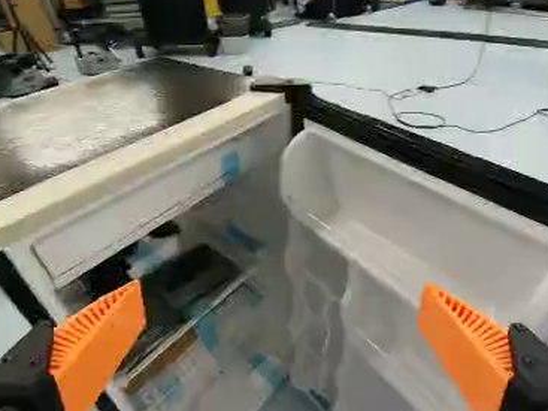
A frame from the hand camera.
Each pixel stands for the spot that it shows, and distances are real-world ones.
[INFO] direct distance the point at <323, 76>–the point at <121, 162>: 123 inches
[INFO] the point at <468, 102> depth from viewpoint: 102 inches
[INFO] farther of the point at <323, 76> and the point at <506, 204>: the point at <323, 76>
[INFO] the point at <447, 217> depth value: 17 inches
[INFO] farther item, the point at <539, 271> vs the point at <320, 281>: the point at <320, 281>
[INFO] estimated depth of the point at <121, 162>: 16 inches
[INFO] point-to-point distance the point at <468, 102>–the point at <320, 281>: 100 inches
